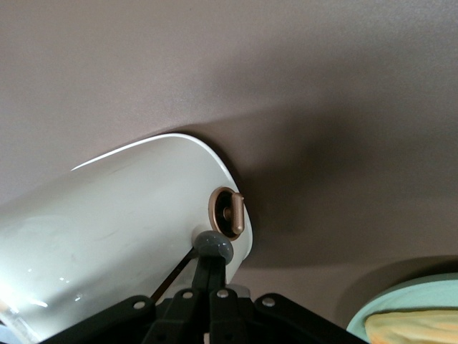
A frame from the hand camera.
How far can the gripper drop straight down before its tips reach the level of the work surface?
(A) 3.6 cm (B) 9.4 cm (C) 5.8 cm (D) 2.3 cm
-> B
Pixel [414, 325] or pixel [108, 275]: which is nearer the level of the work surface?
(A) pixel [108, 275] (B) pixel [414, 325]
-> B
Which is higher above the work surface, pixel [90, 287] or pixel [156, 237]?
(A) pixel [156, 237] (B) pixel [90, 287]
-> B
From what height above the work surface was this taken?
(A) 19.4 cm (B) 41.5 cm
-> A
